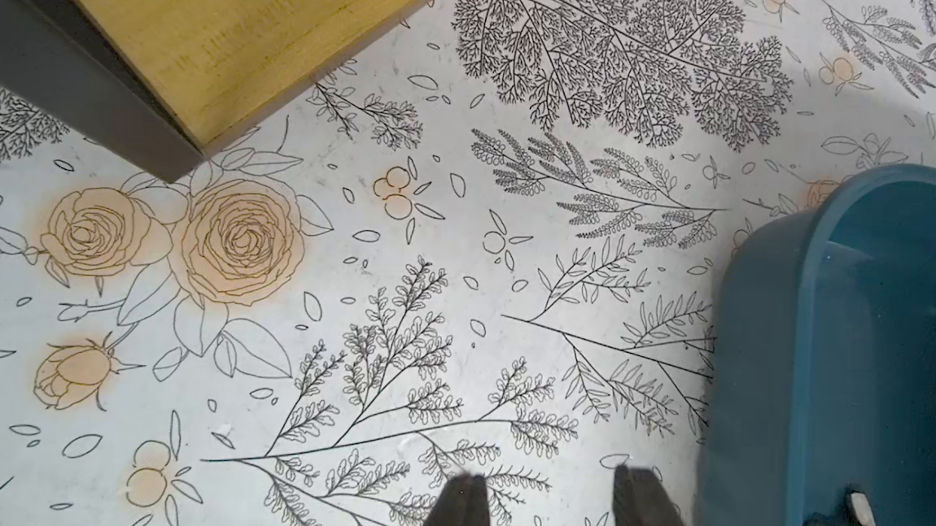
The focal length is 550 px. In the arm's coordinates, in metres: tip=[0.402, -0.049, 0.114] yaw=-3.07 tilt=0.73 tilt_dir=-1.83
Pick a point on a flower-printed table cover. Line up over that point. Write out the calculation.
Flower-printed table cover: at (123, 406)
Where the gripper would land: (457, 401)
Gap right in the picture ≈ -0.100 m
Gap up in the picture ≈ 0.003 m
Picture right, in the arm's axes = (cos(yaw), sin(yaw)) = (cos(-3.07), sin(-3.07)) = (-0.997, -0.072)
Picture up, in the arm's axes = (-sin(yaw), cos(yaw)) = (0.072, -0.997)
Move = gap right * picture right + gap up * picture up = -0.100 * (-0.997, -0.072) + 0.003 * (0.072, -0.997) = (0.100, 0.004) m
Goal = tip + move = (0.402, -0.049) + (0.100, 0.004) = (0.502, -0.045) m
Distance to move = sqrt(0.100^2 + 0.004^2) = 0.100 m
Lined up already (within 0.02 m)? 0.100 >= 0.02, so no
